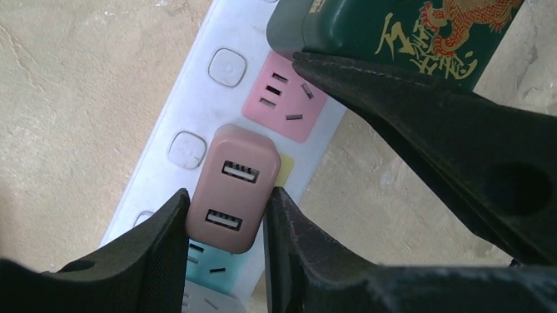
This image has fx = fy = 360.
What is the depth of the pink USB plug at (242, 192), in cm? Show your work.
Actual size ≈ 2.5 cm
Endpoints: (199, 177), (266, 201)
Size in the image = √((266 - 199)² + (201 - 177)²) = 71 px
Distance from the camera = focal length · actual size / size in the image = 360 · 2.5 / 71 = 12.7 cm
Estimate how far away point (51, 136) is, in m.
0.185
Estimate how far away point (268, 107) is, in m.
0.159
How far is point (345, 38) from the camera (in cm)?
9.5
